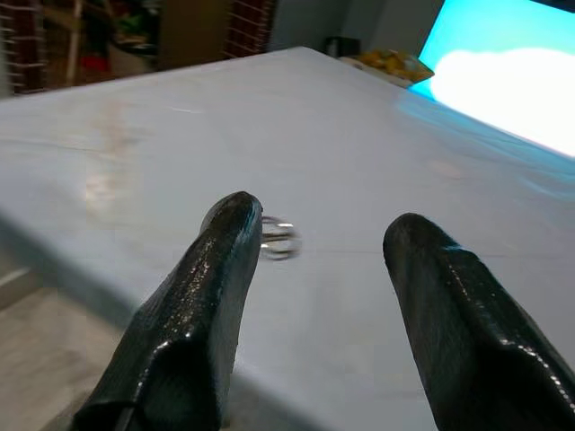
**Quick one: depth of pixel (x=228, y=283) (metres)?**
0.068 m.

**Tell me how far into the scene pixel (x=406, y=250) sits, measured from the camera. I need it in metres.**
0.089 m.

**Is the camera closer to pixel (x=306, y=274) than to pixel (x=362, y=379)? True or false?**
False.

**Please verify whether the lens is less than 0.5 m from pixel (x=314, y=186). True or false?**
True.

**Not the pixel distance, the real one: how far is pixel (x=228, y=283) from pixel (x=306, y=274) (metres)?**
0.187 m.

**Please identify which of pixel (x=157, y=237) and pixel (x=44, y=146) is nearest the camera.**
Pixel (x=157, y=237).

